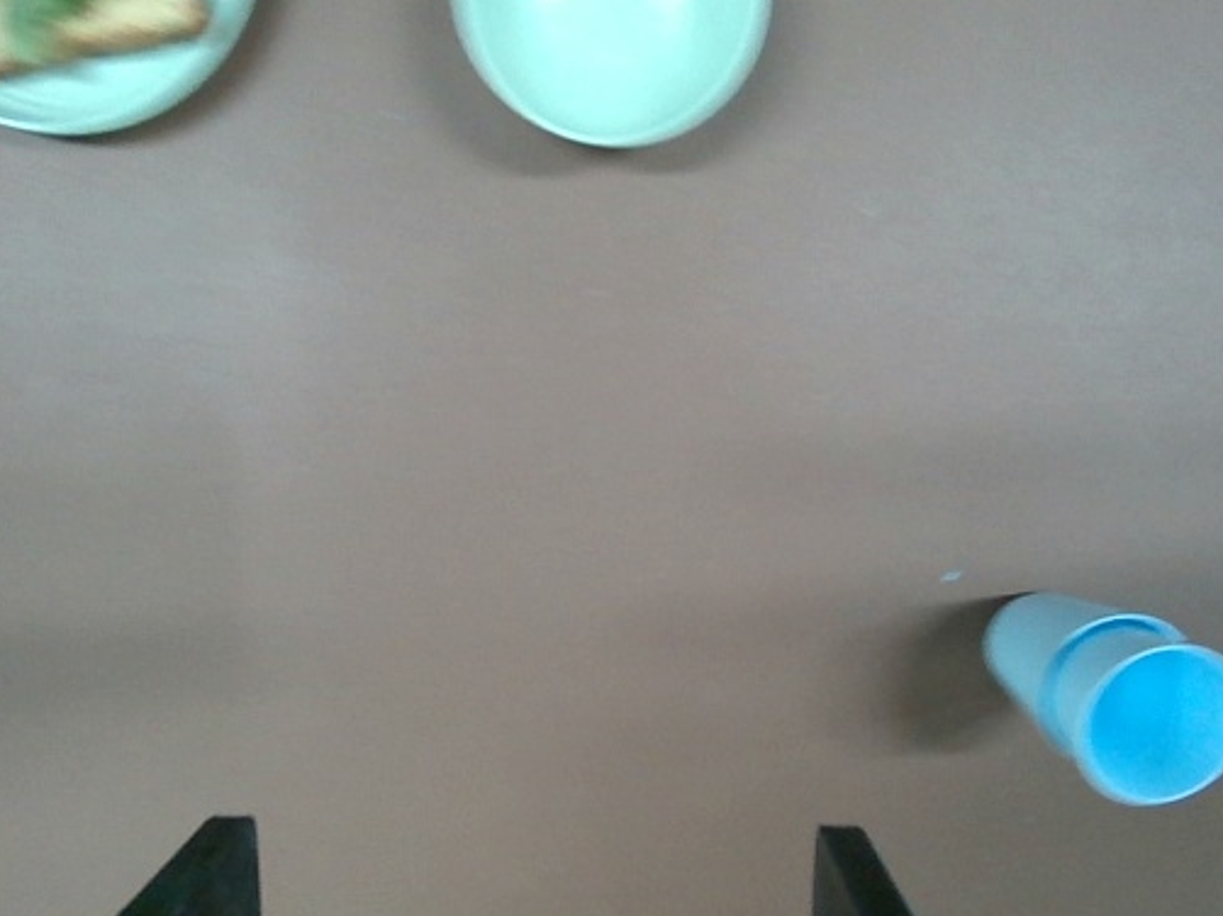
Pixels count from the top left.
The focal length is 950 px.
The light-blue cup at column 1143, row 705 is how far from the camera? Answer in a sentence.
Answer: By my estimate, the light-blue cup at column 1143, row 705 is 45.7 cm from the camera.
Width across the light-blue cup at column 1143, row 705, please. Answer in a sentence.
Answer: From the image, the width of the light-blue cup at column 1143, row 705 is estimated at 7.3 cm.
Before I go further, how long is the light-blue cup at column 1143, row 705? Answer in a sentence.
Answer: The span of the light-blue cup at column 1143, row 705 along its longest direction is 12.3 cm.
